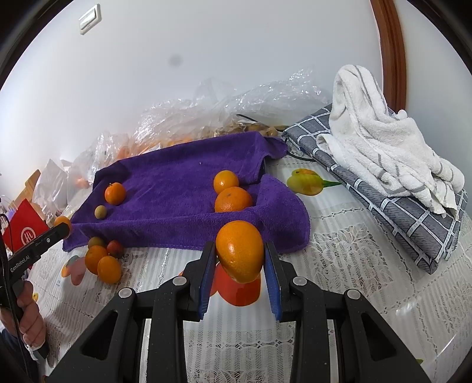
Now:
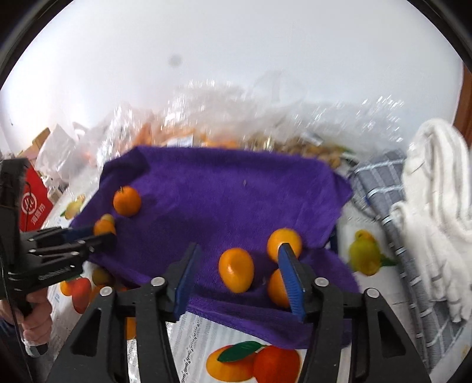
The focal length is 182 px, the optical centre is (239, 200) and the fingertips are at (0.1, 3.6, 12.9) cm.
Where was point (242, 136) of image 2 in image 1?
[195, 133]
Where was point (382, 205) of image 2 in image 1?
[309, 144]
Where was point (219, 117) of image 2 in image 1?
[177, 124]
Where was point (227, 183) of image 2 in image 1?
[188, 166]
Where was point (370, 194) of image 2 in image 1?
[298, 140]
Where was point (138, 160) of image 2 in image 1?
[121, 168]
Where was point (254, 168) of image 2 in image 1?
[206, 152]
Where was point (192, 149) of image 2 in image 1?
[160, 150]
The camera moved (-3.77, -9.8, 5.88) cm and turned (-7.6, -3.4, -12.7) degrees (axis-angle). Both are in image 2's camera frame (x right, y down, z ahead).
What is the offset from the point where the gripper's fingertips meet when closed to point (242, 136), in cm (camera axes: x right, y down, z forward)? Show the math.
Same point in image 1: (195, 133)
Lens distortion: too large to triangulate
Depth ~ 27.7 cm
Right of the camera ~ 0.4 cm
Down from the camera ~ -10.2 cm
From the fingertips = (right, down, depth) - fingertips = (0.4, -10.2, 27.7) - (0.1, 3.6, 12.9) = (0.3, -13.8, 14.8) cm
Would the fingertips close on that exact spot? no
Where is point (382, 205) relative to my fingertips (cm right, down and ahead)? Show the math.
Same point in image 1: (309, 144)
Lens distortion: too large to triangulate
Depth ~ 17.7 cm
Right of the camera ~ 18.1 cm
Down from the camera ~ 0.7 cm
From the fingertips = (right, down, depth) - fingertips = (18.1, 0.7, 17.7) - (0.1, 3.6, 12.9) = (18.0, -2.9, 4.8) cm
Would the fingertips close on that exact spot? no
